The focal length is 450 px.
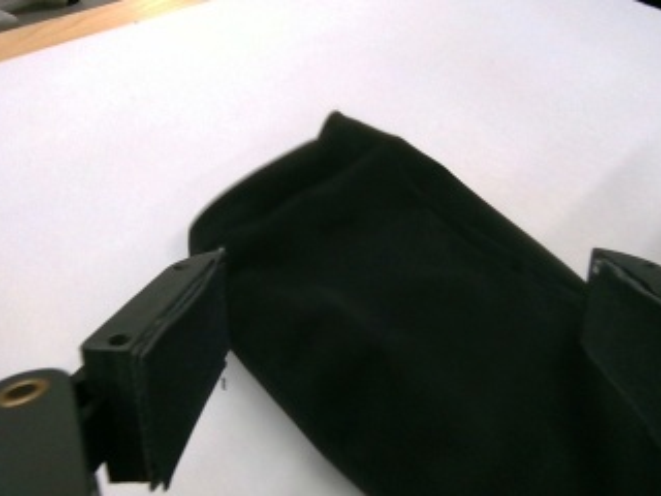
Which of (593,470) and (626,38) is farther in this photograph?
(626,38)

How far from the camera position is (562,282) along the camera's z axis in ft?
0.647

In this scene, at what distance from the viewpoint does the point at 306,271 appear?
8.11 inches

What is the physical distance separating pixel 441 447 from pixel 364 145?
0.155 meters

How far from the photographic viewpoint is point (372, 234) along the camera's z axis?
217 mm

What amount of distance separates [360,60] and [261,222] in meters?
0.188

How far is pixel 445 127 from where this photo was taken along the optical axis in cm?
29.0

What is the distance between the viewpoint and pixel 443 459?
158 mm

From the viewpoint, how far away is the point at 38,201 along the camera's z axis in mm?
248

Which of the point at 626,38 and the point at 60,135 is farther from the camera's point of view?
the point at 626,38

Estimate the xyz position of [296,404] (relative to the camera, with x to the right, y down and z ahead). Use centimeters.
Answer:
(-1.3, 6.0, 17.2)

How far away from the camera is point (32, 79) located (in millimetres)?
320

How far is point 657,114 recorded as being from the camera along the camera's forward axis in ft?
0.987

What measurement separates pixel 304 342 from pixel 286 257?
0.044 meters

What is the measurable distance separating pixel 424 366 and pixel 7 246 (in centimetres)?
20.8

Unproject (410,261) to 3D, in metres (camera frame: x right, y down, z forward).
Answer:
(0.037, 0.006, 0.208)

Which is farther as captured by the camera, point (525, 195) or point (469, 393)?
point (525, 195)

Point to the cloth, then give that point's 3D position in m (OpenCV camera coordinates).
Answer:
[416, 311], at (0.038, 0.028, 0.195)
